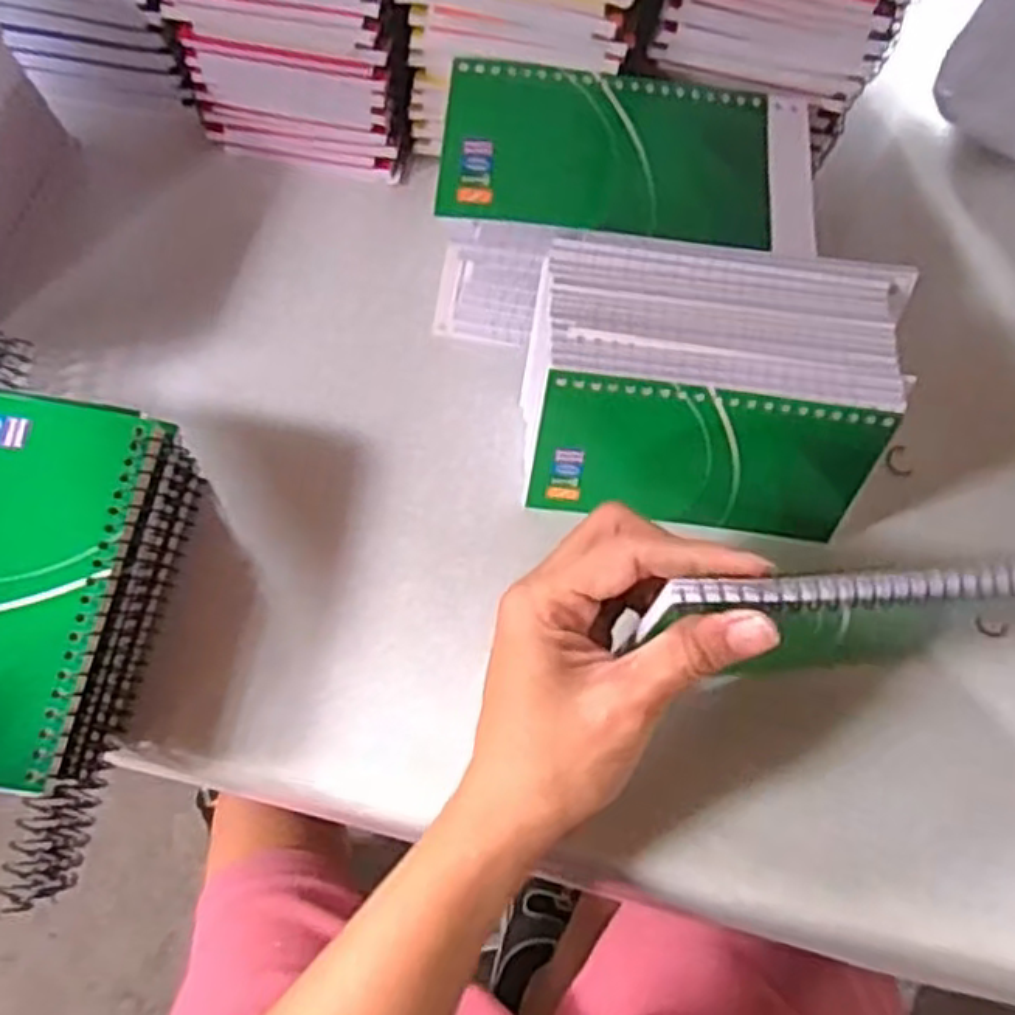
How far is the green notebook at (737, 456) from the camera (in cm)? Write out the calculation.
Opposite edges: (537, 437), (868, 477)
Real size ≈ 13.1 cm
Size in pixels = √((868 - 537)² + (477 - 437)²) = 333 px
Focal length ≈ 950 px
Distance from the camera = focal length · real size / size in pixels = 950 · 13.1 / 333 = 37.4 cm
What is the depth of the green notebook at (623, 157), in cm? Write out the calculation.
Opposite edges: (443, 136), (811, 176)
Real size ≈ 14.8 cm
Size in pixels = √((811 - 443)² + (176 - 136)²) = 370 px
Distance from the camera = focal length · real size / size in pixels = 950 · 14.8 / 370 = 38.0 cm
